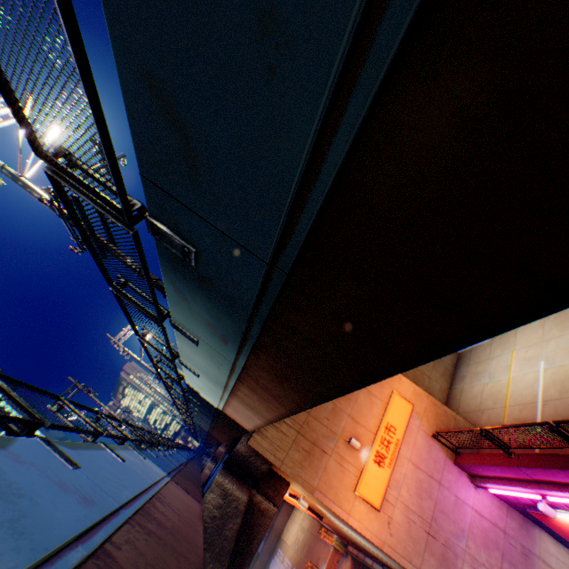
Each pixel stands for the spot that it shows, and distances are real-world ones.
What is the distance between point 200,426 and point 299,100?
24097mm

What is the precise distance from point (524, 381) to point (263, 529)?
505 inches

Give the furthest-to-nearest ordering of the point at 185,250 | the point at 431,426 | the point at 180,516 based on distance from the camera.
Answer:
1. the point at 431,426
2. the point at 180,516
3. the point at 185,250

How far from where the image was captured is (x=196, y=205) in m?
2.11

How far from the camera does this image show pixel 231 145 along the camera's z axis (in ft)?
5.04

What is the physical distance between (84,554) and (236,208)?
273 cm

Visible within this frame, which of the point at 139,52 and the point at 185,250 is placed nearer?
the point at 139,52

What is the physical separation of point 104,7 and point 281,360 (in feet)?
10.2

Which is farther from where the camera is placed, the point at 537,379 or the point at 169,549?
the point at 537,379

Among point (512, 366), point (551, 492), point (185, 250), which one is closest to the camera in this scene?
point (185, 250)

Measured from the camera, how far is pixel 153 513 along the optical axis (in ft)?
13.4

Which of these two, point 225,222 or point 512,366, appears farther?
point 512,366

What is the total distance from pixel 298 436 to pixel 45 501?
10293mm

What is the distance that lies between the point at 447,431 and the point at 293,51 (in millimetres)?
14607

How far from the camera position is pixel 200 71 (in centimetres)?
134

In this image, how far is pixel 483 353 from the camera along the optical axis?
1655cm

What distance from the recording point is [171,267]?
3.18 metres

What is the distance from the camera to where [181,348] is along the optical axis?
5.84 metres

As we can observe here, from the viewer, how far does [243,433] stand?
10.2 m

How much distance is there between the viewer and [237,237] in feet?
6.85

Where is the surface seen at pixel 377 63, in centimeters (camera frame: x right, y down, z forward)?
(32, -76, 98)

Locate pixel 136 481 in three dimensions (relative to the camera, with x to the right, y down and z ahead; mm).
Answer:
(-2494, 3318, 4793)

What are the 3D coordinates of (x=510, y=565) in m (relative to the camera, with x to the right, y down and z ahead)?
(8.66, 10.77, 10.89)
